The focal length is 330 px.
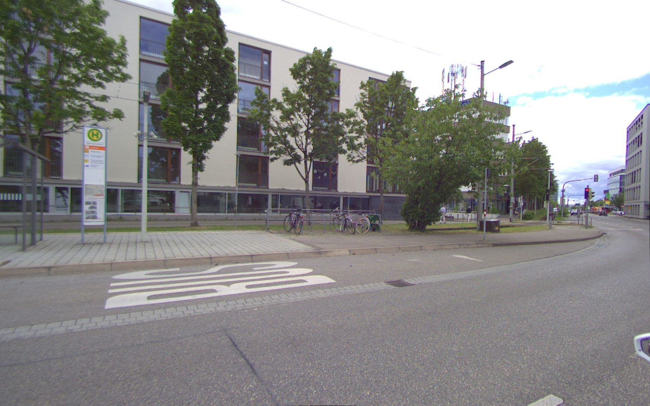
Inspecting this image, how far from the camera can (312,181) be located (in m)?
32.0

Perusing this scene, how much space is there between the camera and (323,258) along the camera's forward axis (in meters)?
8.72

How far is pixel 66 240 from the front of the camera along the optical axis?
29.6ft

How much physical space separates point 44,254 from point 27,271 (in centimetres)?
115

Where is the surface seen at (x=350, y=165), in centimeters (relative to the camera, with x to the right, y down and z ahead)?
(213, -352, 3055)

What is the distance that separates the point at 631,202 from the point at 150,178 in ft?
293

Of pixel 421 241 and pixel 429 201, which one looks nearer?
pixel 421 241

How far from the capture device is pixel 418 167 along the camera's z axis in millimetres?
14159

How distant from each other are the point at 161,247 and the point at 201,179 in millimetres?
16300

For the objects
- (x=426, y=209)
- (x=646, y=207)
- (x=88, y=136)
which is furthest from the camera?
(x=646, y=207)

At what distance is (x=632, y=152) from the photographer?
69.9 meters

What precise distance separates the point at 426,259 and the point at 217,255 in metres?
5.58

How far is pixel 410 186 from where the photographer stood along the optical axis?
15510 mm

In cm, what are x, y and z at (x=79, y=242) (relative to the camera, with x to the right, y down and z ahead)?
(-658, 94, 885)

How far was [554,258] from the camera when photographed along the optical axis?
10.5 meters

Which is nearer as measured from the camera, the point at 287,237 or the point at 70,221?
the point at 287,237

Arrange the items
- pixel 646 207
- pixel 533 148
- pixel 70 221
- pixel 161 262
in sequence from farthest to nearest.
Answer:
pixel 646 207
pixel 533 148
pixel 70 221
pixel 161 262

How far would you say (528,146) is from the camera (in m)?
55.5

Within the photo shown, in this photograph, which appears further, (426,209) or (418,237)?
(426,209)

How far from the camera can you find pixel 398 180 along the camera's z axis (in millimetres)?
14203

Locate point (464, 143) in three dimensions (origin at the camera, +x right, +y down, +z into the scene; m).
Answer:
(5.53, -2.42, 13.45)

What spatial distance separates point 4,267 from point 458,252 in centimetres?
1111

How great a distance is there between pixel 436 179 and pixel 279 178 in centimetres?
1426
